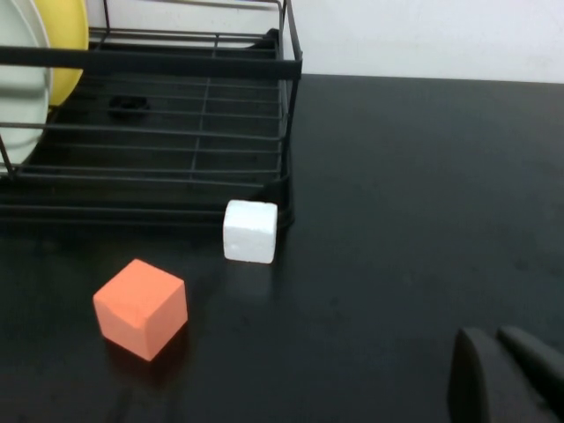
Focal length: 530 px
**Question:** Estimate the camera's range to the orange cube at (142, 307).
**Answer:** about 25.9 centimetres

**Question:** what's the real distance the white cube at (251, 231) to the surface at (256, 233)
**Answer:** about 0.3 centimetres

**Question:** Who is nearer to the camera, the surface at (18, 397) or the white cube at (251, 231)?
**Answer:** the surface at (18, 397)

